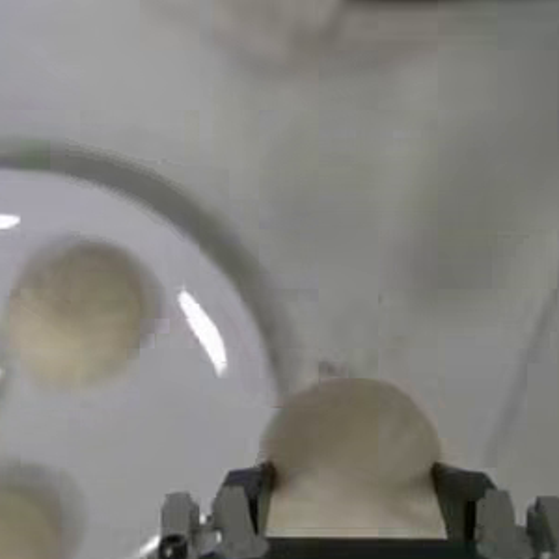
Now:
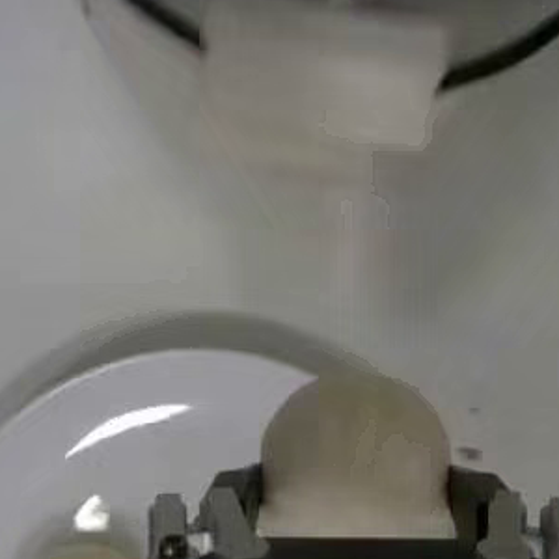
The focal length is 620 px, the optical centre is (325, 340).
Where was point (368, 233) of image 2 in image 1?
[288, 138]
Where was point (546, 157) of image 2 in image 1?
[475, 125]
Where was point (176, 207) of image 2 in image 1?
[109, 51]
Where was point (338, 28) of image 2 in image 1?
out of view
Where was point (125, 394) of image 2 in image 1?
[7, 209]
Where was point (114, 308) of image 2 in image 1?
[21, 127]
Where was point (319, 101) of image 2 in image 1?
out of view
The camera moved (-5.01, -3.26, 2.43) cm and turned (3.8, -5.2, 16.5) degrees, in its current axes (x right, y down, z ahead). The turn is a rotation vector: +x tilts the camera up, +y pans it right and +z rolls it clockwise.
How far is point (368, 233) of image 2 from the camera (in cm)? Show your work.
Match in image 1: (288, 138)
Lens distortion: small
Without the rotation = (288, 138) rotated by (-3.8, 5.2, -16.5) degrees = (295, 193)
Disparity in x = 295 − 368 = -73 px
Pixels from centre = 295 − 325 = -30 px
Depth = (focal length × move right − pixels from centre × move ahead) / disparity = (620 × (-5.01) − (-30) × 2.43) / (-73) = (-3106.2 − (-72.9)) / (-73) = -3033.3 / (-73) = 41.6 cm
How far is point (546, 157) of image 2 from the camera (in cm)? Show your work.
Match in image 1: (475, 125)
Lens distortion: small
Without the rotation = (475, 125) rotated by (-3.8, 5.2, -16.5) degrees = (469, 124)
Disparity in x = 469 − 546 = -77 px
Pixels from centre = 469 − 325 = 144 px
Depth = (focal length × move right − pixels from centre × move ahead) / disparity = (620 × (-5.01) − 144 × 2.43) / (-77) = (-3106.2 − 349.92) / (-77) = -3456.12 / (-77) = 44.9 cm
